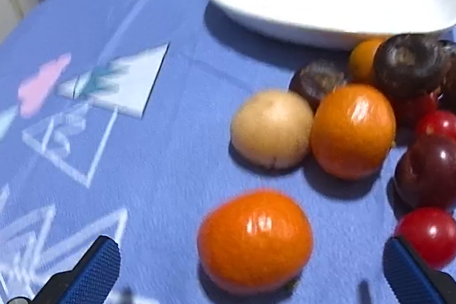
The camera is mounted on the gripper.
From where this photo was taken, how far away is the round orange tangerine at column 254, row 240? 10.7 cm.
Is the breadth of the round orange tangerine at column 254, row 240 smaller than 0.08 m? Yes.
